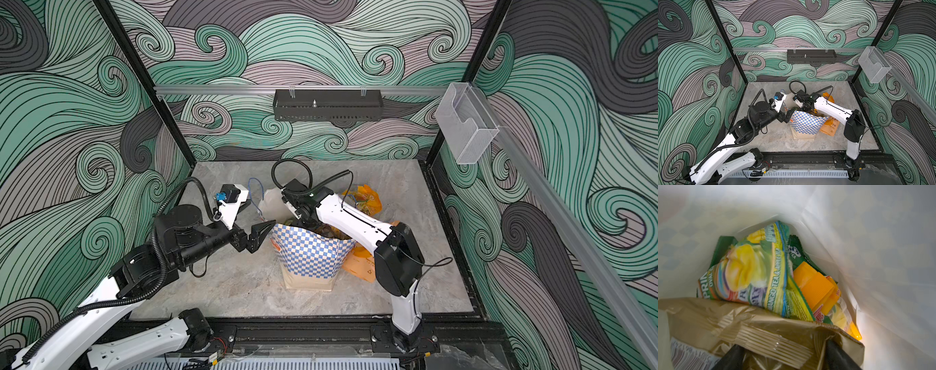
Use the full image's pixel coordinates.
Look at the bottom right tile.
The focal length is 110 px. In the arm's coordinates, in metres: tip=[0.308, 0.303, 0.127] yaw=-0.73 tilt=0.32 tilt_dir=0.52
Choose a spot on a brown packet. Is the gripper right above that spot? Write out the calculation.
Brown packet: at (741, 323)
Going straight down, the gripper lands at: (783, 346)
Offset right in the picture ≈ -0.033 m
Offset up in the picture ≈ 0.020 m
Picture right, in the arm's axes = (cos(yaw), sin(yaw)) = (cos(-0.73), sin(-0.73)) = (0.745, -0.667)
Picture up, in the arm's axes = (-sin(yaw), cos(yaw)) = (0.667, 0.745)
Move = offset right · picture right + offset up · picture up = -0.033 · (0.745, -0.667) + 0.020 · (0.667, 0.745) = (-0.011, 0.037) m
Target = tip + move = (0.308, 0.303) + (-0.011, 0.037) = (0.297, 0.340) m
Distance to move = √((-0.011)² + 0.037²) = 0.039 m
Lined up (within 0.02 m)? 0.039 ≥ 0.02, so no
